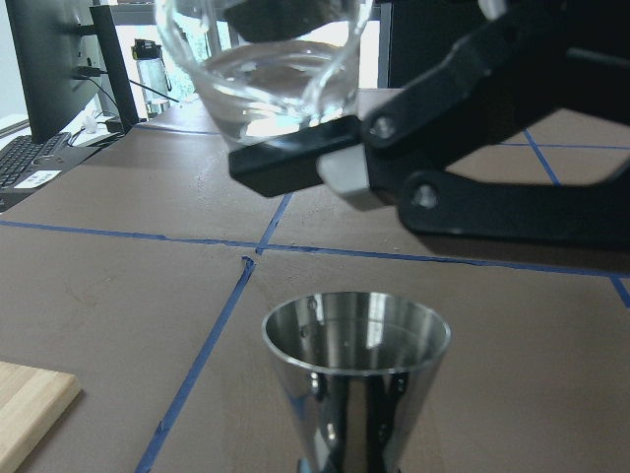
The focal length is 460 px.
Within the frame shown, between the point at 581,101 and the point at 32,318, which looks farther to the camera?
the point at 32,318

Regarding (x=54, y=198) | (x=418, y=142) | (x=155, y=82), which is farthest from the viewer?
(x=155, y=82)

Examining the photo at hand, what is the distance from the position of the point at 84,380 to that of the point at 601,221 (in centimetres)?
41.6

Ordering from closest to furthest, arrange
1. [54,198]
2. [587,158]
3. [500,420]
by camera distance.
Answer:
[500,420]
[54,198]
[587,158]

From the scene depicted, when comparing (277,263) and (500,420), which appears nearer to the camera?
(500,420)

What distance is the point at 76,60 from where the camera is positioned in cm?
94.8

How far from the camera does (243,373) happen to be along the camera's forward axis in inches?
15.54

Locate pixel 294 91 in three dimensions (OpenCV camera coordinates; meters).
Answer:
(-0.005, -0.038, 0.116)

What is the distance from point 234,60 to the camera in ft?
0.38

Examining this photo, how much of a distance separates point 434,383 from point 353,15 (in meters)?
0.33

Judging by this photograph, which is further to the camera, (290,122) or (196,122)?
(196,122)

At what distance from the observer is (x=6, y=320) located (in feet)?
1.52

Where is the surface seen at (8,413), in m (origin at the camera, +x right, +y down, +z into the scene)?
(-0.232, 0.132, 0.343)

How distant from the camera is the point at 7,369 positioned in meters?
0.38

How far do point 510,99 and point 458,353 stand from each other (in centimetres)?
33.5

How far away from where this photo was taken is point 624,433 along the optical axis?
0.33 meters

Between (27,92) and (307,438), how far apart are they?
81.4 centimetres

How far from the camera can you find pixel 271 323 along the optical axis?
21.3 cm

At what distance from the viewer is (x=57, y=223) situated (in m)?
0.64

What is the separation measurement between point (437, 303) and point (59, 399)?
0.35 m

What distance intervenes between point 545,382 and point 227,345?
0.28 meters

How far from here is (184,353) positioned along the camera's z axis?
417mm

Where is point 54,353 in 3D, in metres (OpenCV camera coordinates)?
(-0.241, 0.105, 0.421)
